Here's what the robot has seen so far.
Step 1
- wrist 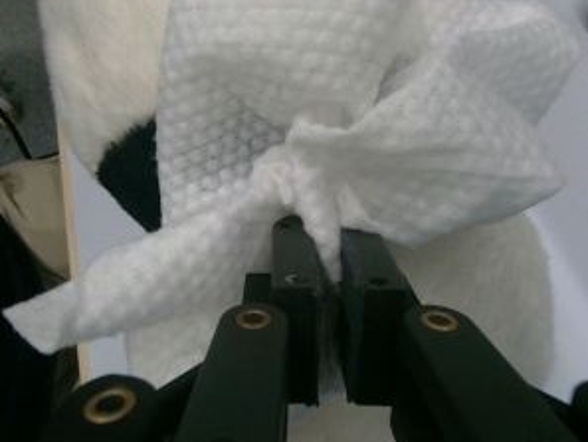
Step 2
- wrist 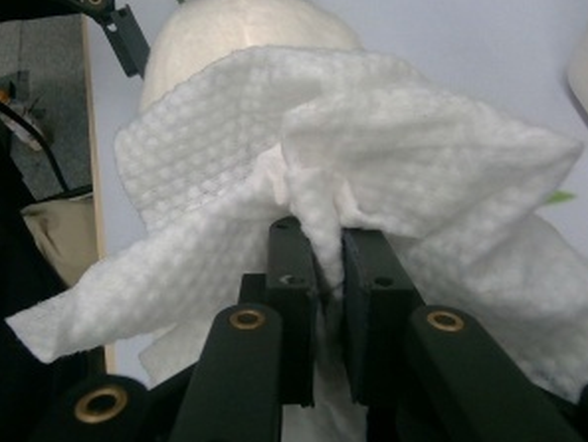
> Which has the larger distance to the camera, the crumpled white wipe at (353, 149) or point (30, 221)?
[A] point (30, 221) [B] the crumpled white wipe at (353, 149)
A
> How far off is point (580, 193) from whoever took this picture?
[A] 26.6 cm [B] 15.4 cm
A
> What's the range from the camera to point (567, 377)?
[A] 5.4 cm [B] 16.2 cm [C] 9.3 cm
C
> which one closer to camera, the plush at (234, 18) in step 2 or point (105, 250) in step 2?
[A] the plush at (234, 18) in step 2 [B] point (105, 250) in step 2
A
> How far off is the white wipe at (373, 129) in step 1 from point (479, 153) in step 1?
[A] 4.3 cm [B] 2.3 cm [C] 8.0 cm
B
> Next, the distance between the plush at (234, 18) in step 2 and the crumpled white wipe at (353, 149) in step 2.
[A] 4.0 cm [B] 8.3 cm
B
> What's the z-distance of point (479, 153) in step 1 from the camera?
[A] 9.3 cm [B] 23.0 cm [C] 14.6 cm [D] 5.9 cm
A
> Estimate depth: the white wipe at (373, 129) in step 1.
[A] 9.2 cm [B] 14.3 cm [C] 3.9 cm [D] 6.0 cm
A
